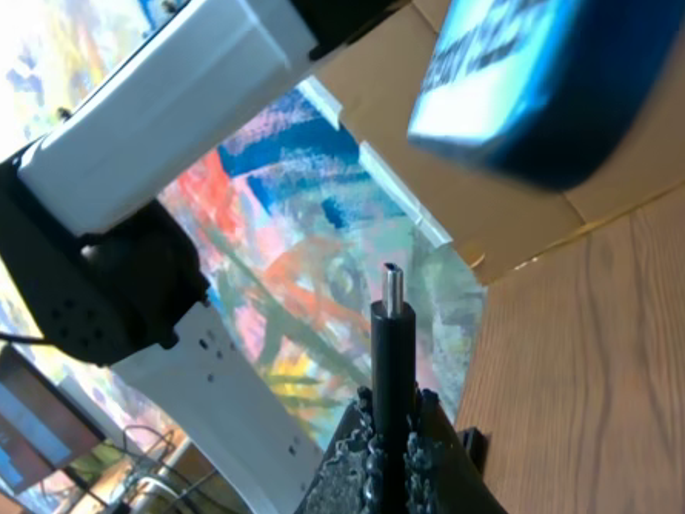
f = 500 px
The spot at x=310, y=380 lies at roughly 1219 mm from the camera.
The camera sees the spot at x=639, y=254 at a depth of 619 mm.
Given the spot at x=142, y=90 and the spot at x=22, y=114, the farther one from the lens is the spot at x=22, y=114.
